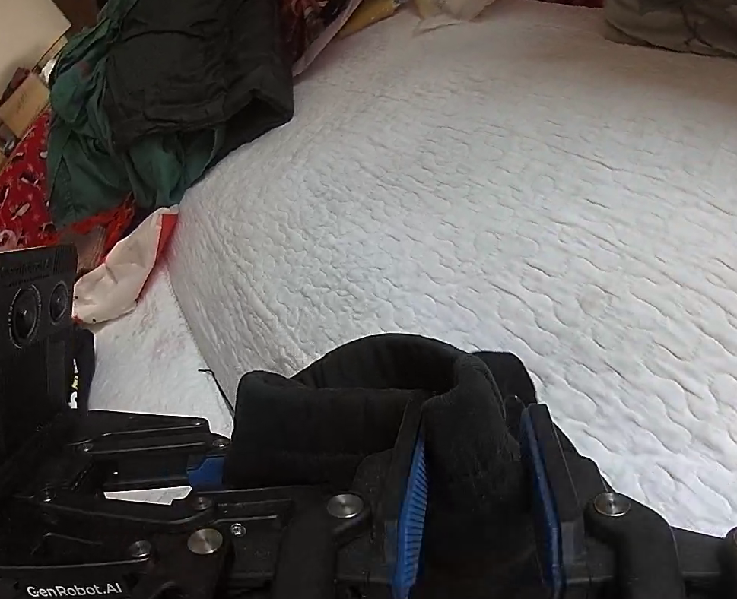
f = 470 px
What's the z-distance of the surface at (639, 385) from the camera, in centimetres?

22.4

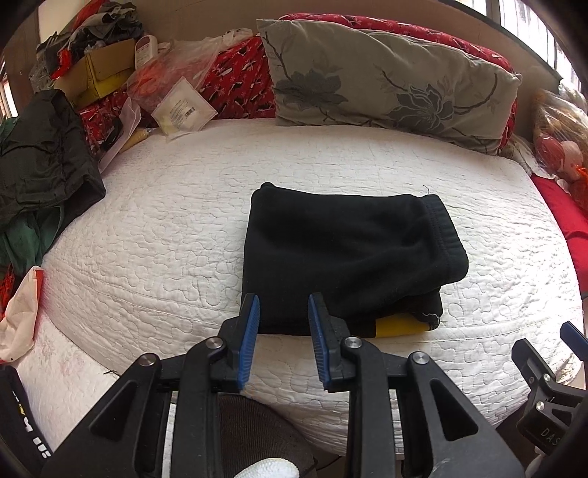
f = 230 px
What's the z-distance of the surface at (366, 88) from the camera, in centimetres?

38.6

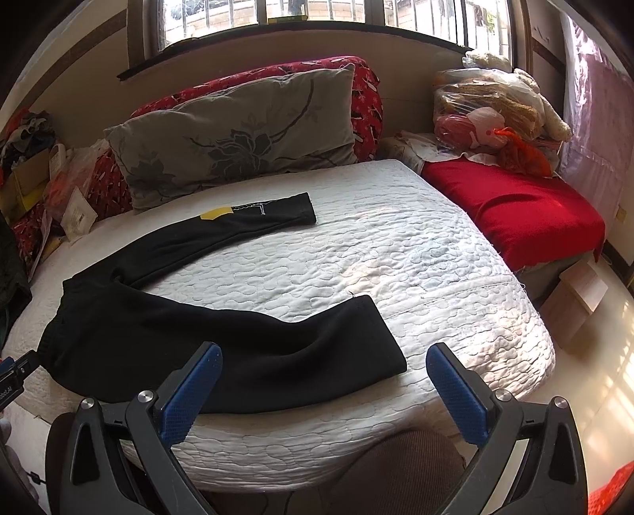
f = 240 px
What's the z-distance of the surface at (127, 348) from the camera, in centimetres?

22.1

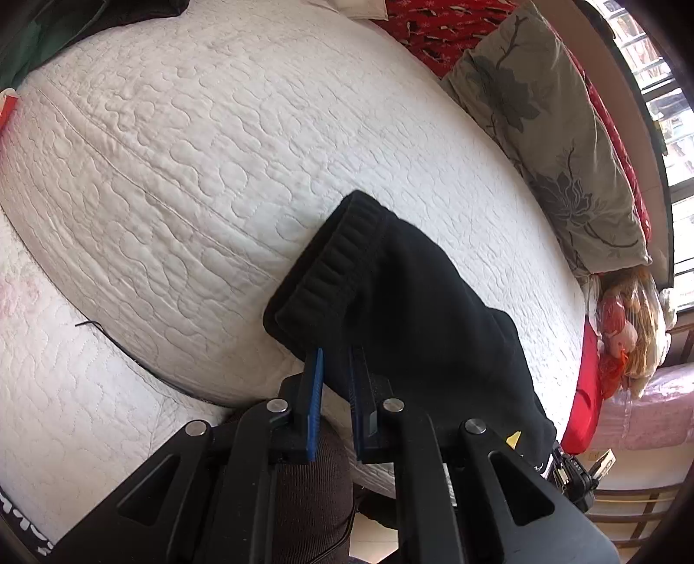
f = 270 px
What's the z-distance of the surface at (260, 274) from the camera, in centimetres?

17.1

